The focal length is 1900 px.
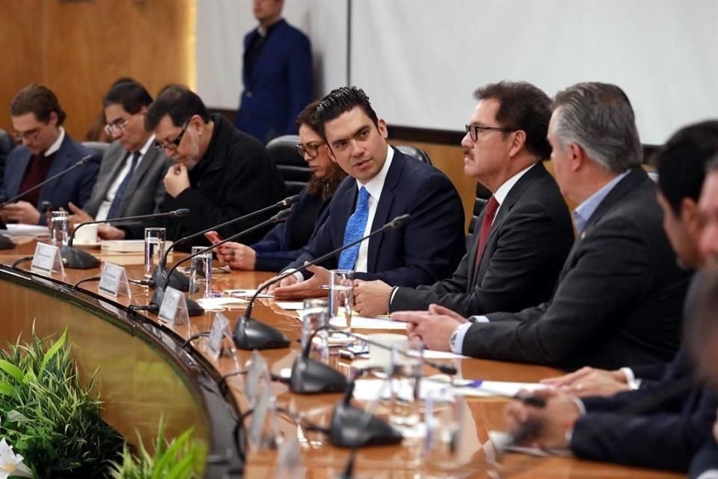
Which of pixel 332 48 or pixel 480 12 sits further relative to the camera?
pixel 332 48

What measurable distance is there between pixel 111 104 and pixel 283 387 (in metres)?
5.65

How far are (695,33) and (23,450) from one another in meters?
2.39

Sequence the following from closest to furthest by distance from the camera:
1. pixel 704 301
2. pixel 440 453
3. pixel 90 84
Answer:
pixel 704 301
pixel 440 453
pixel 90 84

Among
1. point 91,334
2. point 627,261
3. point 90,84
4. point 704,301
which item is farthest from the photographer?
point 90,84

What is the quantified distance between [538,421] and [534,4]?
4.61 meters

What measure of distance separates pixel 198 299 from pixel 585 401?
2.38 meters

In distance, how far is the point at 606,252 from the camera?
3861 millimetres

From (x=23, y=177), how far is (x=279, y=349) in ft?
21.0

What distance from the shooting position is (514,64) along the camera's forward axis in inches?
300

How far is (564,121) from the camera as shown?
13.4 feet

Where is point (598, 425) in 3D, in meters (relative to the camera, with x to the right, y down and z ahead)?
(0.37, 0.29, 2.96)

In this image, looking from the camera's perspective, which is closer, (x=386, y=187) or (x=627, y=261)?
(x=627, y=261)

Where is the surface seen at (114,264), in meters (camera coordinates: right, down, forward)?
(-0.80, 0.08, 6.25)

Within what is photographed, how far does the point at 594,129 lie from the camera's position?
403cm

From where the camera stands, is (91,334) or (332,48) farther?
(332,48)

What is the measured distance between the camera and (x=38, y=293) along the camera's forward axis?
611cm

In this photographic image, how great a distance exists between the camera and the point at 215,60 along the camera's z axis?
41.9ft

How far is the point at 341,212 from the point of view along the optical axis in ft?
21.1

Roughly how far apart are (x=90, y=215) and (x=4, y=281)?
9.15 ft

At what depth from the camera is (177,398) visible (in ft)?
13.9

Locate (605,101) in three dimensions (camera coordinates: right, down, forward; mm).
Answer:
(524, -293, 4047)

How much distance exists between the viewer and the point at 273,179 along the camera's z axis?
781cm
